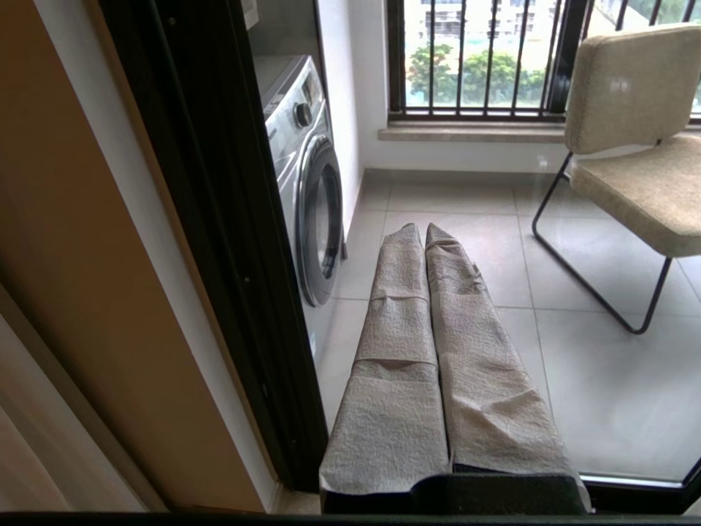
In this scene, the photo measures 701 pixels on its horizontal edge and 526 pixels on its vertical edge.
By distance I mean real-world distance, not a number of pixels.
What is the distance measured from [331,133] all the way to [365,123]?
715 mm

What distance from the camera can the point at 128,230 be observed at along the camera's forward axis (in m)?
0.590

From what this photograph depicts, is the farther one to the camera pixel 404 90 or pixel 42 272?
pixel 404 90

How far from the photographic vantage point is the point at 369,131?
2.122 meters

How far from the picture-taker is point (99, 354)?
75.5 cm

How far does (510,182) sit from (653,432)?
1.241 metres

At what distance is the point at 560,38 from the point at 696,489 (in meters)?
1.669

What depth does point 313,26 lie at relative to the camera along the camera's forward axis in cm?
136.4

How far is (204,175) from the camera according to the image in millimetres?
675

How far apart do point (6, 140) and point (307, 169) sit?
2.284 feet

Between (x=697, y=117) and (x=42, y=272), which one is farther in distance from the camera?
(x=697, y=117)

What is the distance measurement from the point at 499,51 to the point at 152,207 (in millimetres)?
1775

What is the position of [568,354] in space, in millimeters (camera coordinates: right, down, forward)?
(702, 297, 1461)

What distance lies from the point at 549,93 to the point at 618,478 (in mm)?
1585

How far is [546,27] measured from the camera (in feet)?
6.072

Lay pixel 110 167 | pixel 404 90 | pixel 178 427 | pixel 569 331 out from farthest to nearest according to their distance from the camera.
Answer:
1. pixel 404 90
2. pixel 569 331
3. pixel 178 427
4. pixel 110 167

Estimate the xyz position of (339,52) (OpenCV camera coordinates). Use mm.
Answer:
(-32, -736, 1677)

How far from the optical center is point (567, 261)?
5.803ft

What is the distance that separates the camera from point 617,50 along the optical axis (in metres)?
1.453

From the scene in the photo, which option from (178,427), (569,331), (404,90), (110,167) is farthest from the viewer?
(404,90)

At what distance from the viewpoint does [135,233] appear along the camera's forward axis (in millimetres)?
593

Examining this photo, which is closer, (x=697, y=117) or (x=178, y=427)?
(x=178, y=427)

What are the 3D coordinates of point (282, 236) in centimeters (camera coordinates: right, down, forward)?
(-10.5, -4.0, 75.7)
